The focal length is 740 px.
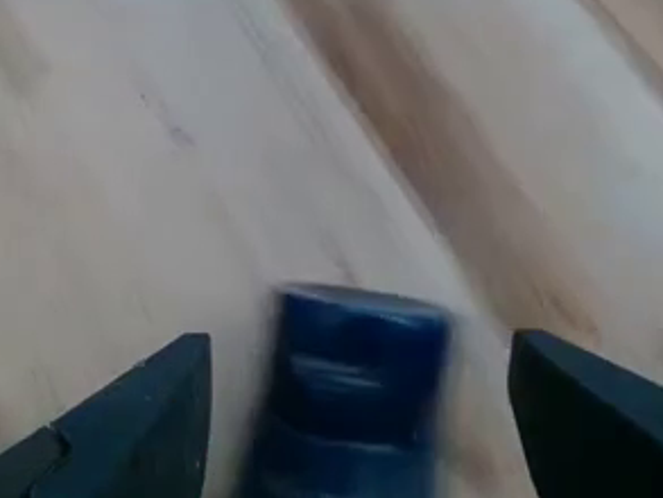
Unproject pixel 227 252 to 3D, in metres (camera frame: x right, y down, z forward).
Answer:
(-0.020, 0.001, 0.137)

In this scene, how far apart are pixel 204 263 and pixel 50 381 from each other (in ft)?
0.125

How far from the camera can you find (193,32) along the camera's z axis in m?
0.145

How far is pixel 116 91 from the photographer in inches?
5.76

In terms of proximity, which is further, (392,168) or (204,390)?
(392,168)

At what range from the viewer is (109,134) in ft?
0.476

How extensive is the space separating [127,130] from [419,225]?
0.201 feet

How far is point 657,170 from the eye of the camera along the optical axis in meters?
0.125

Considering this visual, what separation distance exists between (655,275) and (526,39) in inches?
1.84

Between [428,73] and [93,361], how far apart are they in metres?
0.083

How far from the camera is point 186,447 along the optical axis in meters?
0.088

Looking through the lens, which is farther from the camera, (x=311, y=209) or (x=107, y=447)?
(x=311, y=209)

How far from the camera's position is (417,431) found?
0.389ft

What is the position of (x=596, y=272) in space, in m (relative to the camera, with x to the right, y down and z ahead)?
(0.044, 0.004, 0.124)

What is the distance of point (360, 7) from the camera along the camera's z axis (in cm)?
13.9

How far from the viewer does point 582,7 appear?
0.131 meters

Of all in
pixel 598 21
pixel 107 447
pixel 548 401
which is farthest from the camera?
pixel 598 21

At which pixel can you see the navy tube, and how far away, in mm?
(342, 469), 113 mm
